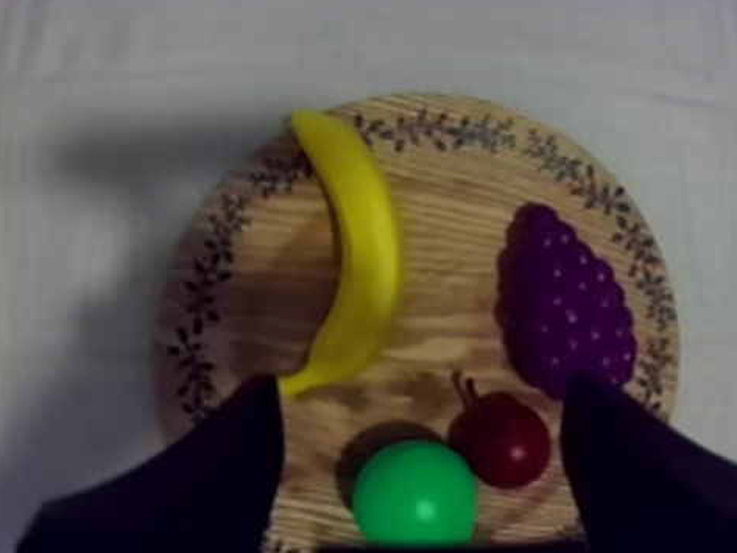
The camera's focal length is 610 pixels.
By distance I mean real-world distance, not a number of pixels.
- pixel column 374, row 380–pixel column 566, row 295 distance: 12.4 cm
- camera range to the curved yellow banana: 31.7 cm
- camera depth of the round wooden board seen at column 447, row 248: 35.7 cm
